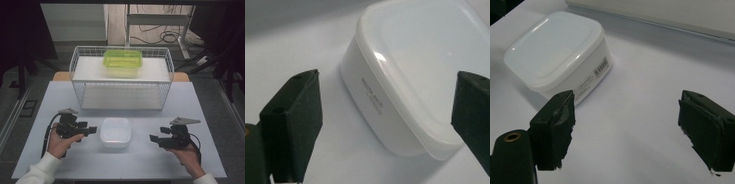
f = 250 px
Question: what depth is the spot at pixel x=285, y=79 at
[mm]
Answer: Approximately 193 mm.

Question: Which is nearer to the camera, would you say: the spot at pixel x=356, y=105 or the white lidded container located at x=431, y=70?
Answer: The white lidded container located at x=431, y=70 is closer.

Question: How far from the camera would you say the spot at pixel x=394, y=5 is (mm)?
Answer: About 177 mm.

Question: What's the straight distance from the white lidded container located at x=431, y=70 over to the spot at pixel x=315, y=37 (mm)?
Answer: The distance is about 109 mm.

Question: Depth reading at the spot at pixel x=353, y=40 (mm)?
Answer: I'd say 175 mm.

Question: Checking: how far is the spot at pixel x=362, y=140 from the spot at pixel x=356, y=105 (mm)?
Answer: ~30 mm

Question: Need depth of the spot at pixel x=362, y=140 from the camera. [mm]
Answer: Depth: 196 mm.

Question: please estimate depth for the spot at pixel x=315, y=37
[mm]
Answer: The camera is 219 mm from the spot at pixel x=315, y=37.

